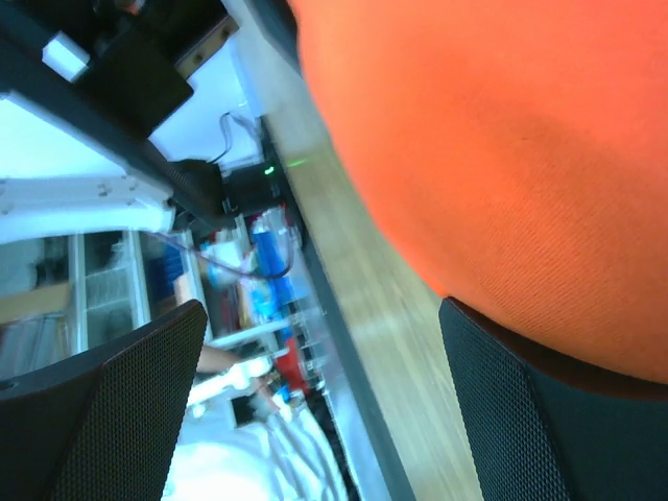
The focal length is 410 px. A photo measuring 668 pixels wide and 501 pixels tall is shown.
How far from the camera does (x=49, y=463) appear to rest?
7.0 centimetres

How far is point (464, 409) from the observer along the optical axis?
0.125 metres

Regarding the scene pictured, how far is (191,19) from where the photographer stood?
0.211 meters

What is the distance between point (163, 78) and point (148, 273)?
2.415 m

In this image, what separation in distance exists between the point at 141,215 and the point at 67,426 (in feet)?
1.422

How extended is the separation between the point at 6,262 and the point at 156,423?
120.28 inches

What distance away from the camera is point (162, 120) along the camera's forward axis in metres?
0.229

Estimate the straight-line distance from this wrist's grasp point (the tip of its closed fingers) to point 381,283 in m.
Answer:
0.091

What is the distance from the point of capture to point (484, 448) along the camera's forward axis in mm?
108

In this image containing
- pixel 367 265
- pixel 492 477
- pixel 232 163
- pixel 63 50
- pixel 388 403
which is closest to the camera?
pixel 492 477

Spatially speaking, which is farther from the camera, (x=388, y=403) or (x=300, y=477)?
(x=300, y=477)

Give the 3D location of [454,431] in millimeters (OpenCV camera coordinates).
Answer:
(55, 83, 191)

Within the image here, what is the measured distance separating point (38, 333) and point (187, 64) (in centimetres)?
269.9

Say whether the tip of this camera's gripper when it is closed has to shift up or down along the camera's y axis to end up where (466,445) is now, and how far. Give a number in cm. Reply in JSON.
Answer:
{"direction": "down", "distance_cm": 6.6}

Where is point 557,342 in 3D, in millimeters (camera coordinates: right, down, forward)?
(51, 21, 94)

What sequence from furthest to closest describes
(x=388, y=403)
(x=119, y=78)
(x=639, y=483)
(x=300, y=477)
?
(x=300, y=477)
(x=388, y=403)
(x=119, y=78)
(x=639, y=483)

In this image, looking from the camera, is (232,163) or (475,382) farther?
(232,163)

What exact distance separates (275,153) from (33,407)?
45.6cm

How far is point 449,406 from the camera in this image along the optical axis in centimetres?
18.8

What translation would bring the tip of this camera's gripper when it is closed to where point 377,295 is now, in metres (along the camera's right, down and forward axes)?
(0.030, 0.007, 0.104)

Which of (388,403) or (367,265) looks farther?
(388,403)

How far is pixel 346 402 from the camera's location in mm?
583

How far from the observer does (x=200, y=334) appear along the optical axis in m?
0.145

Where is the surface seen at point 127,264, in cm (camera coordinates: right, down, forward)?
(-128.1, 6.8, 252.3)

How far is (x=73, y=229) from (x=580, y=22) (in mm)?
502

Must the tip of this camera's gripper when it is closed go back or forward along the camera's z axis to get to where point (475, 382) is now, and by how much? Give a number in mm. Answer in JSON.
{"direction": "back", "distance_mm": 35}

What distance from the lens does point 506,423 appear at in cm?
9.4
